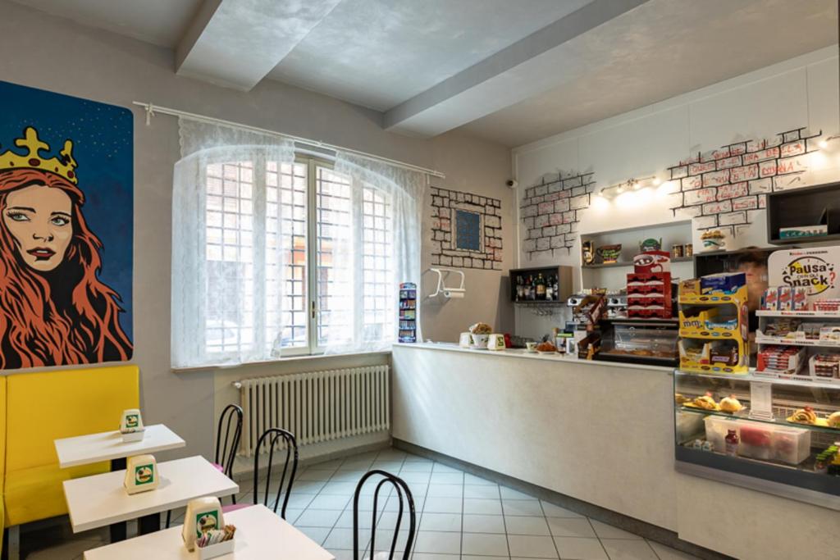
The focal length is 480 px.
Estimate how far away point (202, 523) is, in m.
1.503
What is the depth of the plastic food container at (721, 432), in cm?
249.4
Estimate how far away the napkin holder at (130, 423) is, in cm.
257.4
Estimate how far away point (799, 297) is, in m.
2.408
